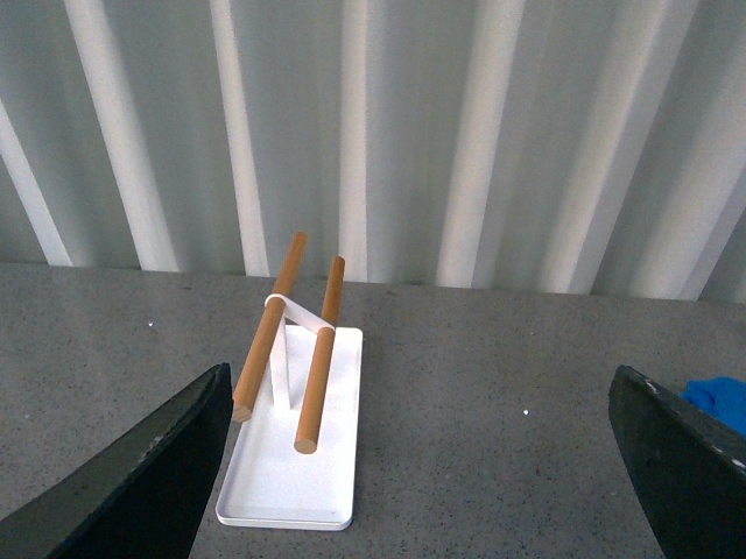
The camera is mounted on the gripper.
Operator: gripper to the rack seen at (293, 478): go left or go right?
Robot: My answer: left.
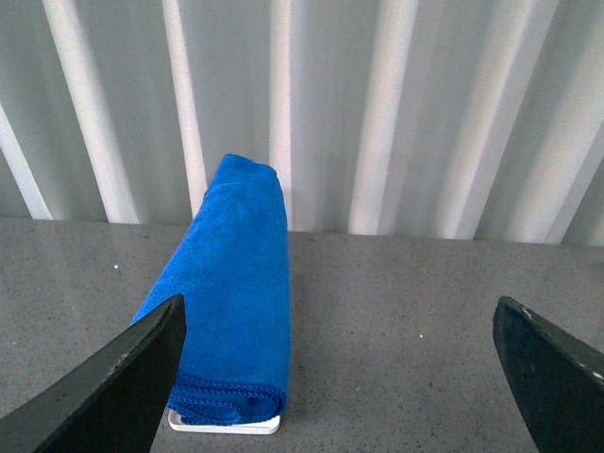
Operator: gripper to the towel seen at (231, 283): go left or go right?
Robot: My answer: left.
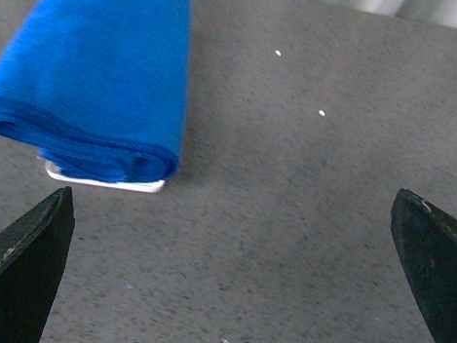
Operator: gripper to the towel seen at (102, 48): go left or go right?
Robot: My answer: left.
